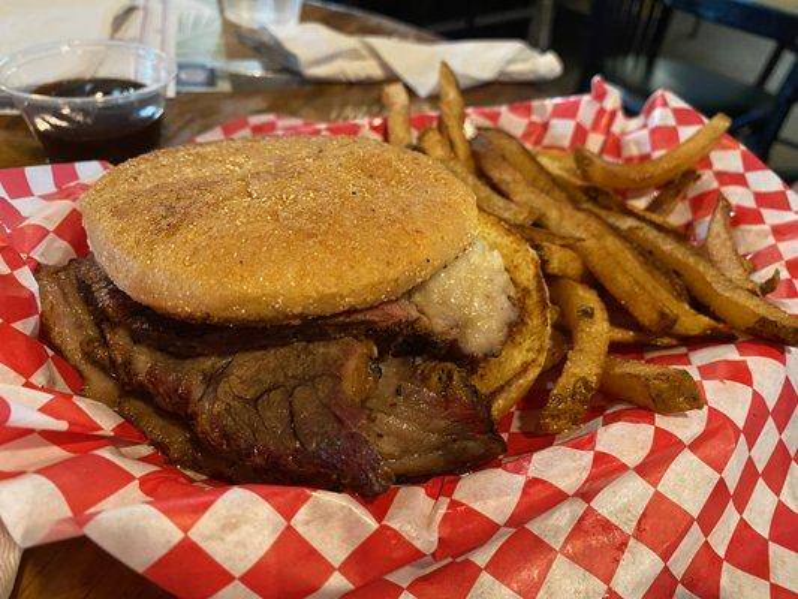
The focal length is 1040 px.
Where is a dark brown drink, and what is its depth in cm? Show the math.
Location: (99, 123)
Edge pixels: (30, 123), (160, 119)
Size in pixels = sqrt((160 - 30)^2 + (123 - 119)^2) = 130 px
Actual size: about 5.1 cm
Distance from the camera = focal length * actual size / size in pixels = 1040 * 5.1 / 130 = 40.8 cm
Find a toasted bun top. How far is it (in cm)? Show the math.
Location: (276, 226)
Edge pixels: (87, 232), (473, 217)
Size in pixels = sqrt((473 - 87)^2 + (232 - 217)^2) = 386 px
Actual size: about 10.9 cm
Distance from the camera = focal length * actual size / size in pixels = 1040 * 10.9 / 386 = 29.4 cm
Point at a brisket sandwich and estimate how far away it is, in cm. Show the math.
Location: (288, 312)
Edge pixels: (45, 267), (499, 352)
Size in pixels = sqrt((499 - 45)^2 + (352 - 267)^2) = 462 px
Actual size: about 13.0 cm
Distance from the camera = focal length * actual size / size in pixels = 1040 * 13.0 / 462 = 29.3 cm
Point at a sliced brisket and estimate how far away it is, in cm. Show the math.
Location: (280, 405)
Edge pixels: (51, 342), (500, 449)
Size in pixels = sqrt((500 - 51)^2 + (449 - 342)^2) = 462 px
Actual size: about 12.8 cm
Distance from the camera = focal length * actual size / size in pixels = 1040 * 12.8 / 462 = 28.8 cm
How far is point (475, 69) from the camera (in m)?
0.527
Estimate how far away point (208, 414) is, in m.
0.280
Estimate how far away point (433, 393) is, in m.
0.293
